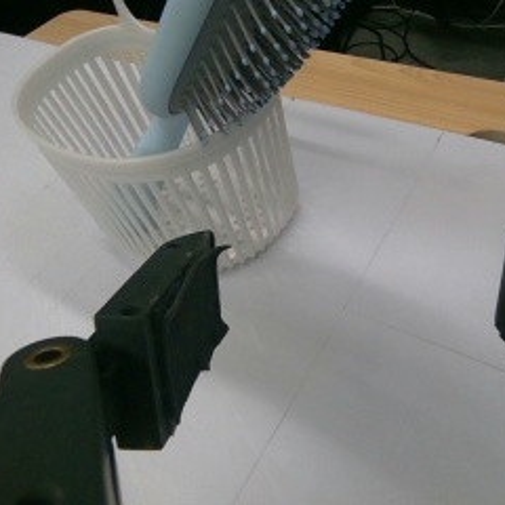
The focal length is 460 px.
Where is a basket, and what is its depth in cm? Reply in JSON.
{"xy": [217, 186], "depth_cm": 21.4}
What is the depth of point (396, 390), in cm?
20.7
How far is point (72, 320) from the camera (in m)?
0.25
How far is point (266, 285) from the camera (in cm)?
25.1
